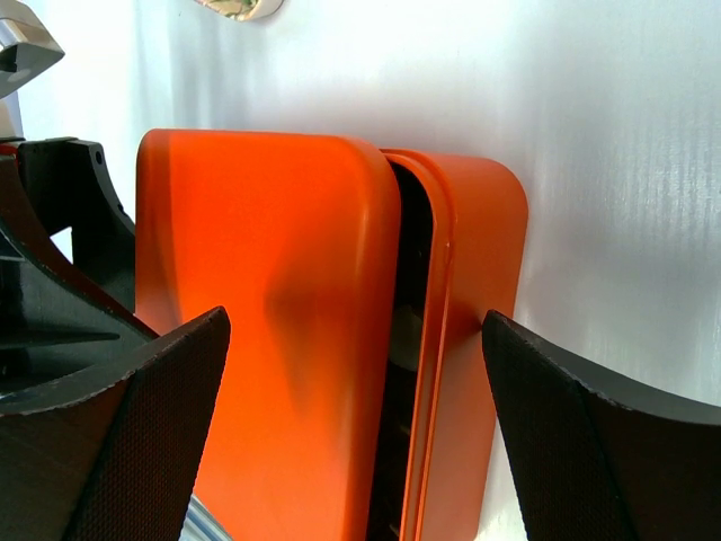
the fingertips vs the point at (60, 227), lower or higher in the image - lower
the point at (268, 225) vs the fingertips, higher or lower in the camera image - higher
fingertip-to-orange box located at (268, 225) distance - 5cm
